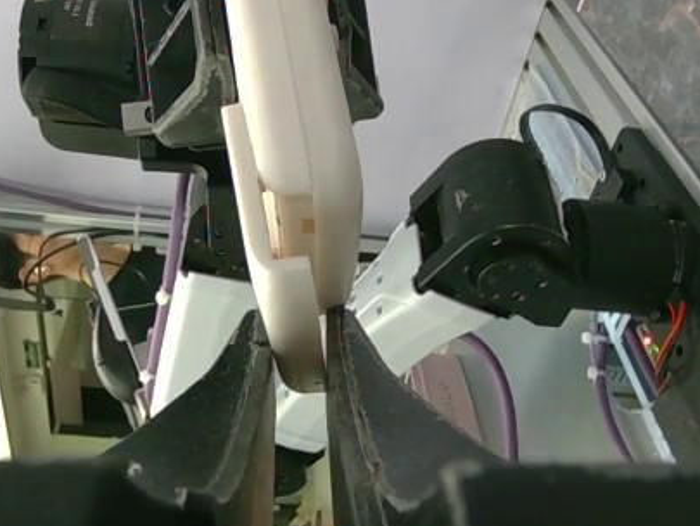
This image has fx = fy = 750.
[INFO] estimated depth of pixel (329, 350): 12.2 centimeters
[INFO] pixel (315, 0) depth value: 11.9 centimeters
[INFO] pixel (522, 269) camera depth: 37.3 centimeters
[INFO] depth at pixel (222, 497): 6.1 centimeters
